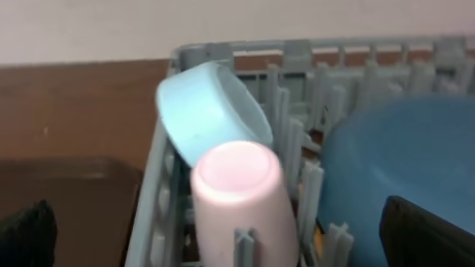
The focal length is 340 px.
For the next grasp on the pinkish-white cup located at x=239, y=199, shift left or shift right?
From what I can see, right.
Does the hand's line of travel pass the small light-blue bowl located at x=213, y=106 at a distance of 1.5 cm or less?
No
Give the depth of the pinkish-white cup located at x=239, y=199 relative to the camera. In centimetres, please. No need to be exact.
Estimated at 19 cm.
